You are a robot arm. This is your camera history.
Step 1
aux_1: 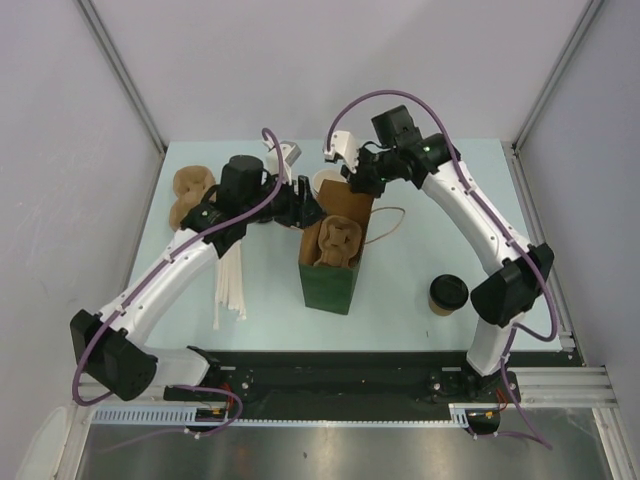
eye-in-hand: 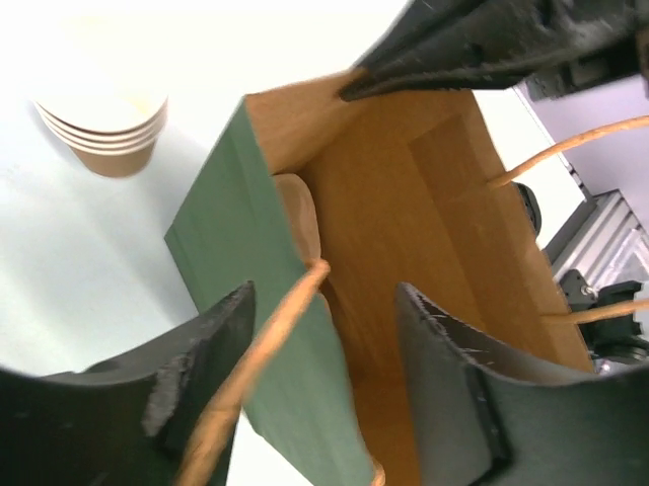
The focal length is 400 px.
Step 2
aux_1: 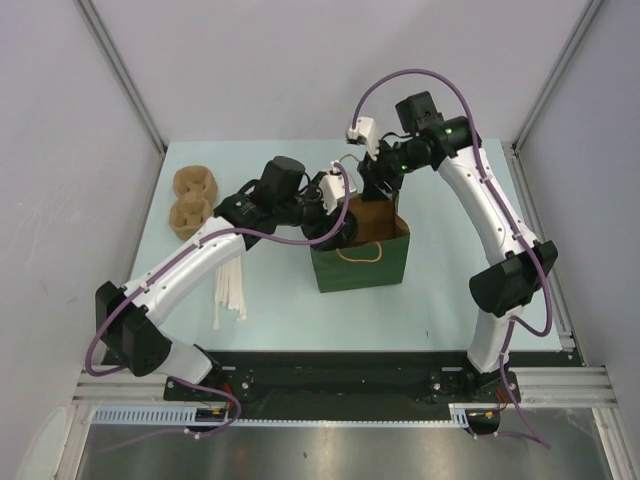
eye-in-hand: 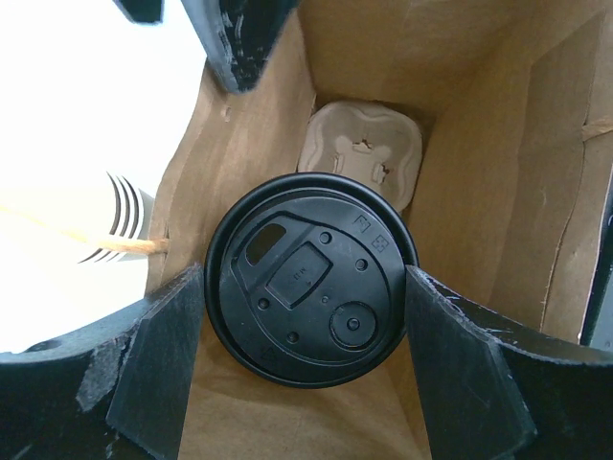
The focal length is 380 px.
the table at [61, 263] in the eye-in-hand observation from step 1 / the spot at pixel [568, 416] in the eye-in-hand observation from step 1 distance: 0.395 metres.
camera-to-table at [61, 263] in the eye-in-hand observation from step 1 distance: 0.345 metres.
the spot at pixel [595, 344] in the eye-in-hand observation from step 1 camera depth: 0.473 metres.
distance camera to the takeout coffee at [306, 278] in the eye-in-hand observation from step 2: 0.143 metres.
